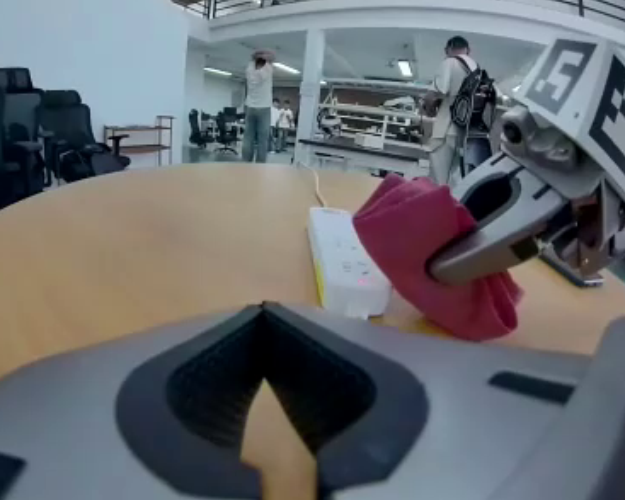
Estimate the distance between the camera and the point at (x=336, y=11).
[A] 754.4 cm
[B] 538.5 cm
[C] 274.3 cm
[D] 384.3 cm
Answer:
C
Please tell me whether the point at (x=152, y=274) or the point at (x=397, y=204) is farther from the camera.
[A] the point at (x=152, y=274)
[B] the point at (x=397, y=204)
Answer:
A
what is distance between the point at (x=336, y=11) and the point at (x=310, y=43)
[A] 130.3 cm
[B] 268.7 cm
[C] 63.2 cm
Answer:
C
the depth at the point at (x=310, y=43)?
[A] 313.1 cm
[B] 158.3 cm
Answer:
A
